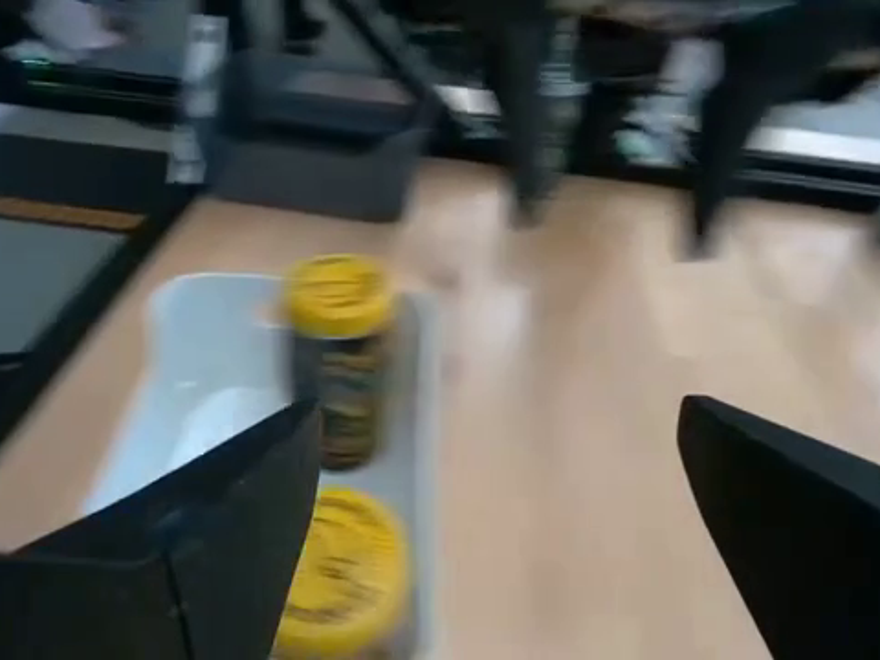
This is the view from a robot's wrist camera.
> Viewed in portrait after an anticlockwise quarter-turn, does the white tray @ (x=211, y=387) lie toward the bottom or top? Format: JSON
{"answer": "bottom"}
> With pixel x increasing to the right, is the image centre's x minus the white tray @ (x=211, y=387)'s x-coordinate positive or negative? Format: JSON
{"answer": "positive"}
